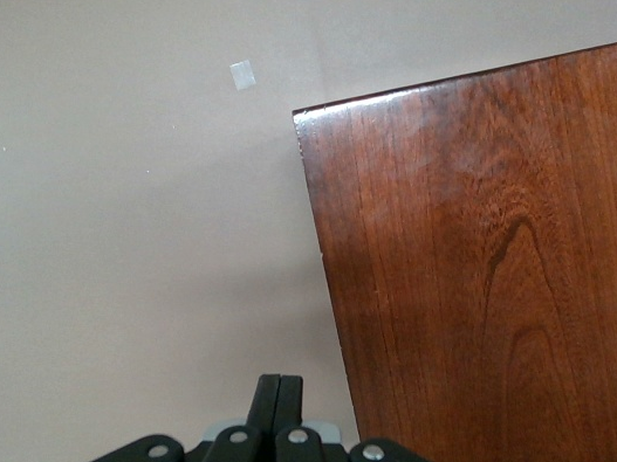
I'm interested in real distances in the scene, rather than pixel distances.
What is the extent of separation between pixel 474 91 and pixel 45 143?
19.91 inches

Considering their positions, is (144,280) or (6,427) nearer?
(144,280)

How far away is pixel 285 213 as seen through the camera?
0.566 metres

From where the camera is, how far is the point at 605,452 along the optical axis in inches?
14.98

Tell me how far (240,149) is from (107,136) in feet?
0.547

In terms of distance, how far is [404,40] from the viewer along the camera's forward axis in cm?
52.6

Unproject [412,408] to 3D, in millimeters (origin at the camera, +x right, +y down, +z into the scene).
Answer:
(87, 149, 378)

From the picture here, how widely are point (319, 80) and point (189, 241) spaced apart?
0.256 metres

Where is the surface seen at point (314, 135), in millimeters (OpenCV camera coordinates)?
(5, -73, 343)

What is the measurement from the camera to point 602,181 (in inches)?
13.49

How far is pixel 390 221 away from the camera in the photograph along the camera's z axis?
35.2cm

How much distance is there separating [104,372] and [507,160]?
22.07 inches

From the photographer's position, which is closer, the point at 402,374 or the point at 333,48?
the point at 402,374

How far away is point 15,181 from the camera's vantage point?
0.572 metres

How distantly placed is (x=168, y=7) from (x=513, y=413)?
556mm

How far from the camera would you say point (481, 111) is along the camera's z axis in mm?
337

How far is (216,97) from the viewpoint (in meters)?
0.545

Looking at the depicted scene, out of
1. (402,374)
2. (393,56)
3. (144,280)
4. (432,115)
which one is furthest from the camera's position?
(144,280)

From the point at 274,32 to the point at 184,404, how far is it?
1.619ft

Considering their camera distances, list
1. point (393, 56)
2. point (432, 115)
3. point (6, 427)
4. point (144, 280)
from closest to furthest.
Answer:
point (432, 115) < point (393, 56) < point (144, 280) < point (6, 427)

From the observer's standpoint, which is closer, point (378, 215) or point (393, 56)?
point (378, 215)

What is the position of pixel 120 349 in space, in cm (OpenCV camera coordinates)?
(-25.2, 15.8, 60.4)

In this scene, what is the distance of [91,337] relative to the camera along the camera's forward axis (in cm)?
60.3
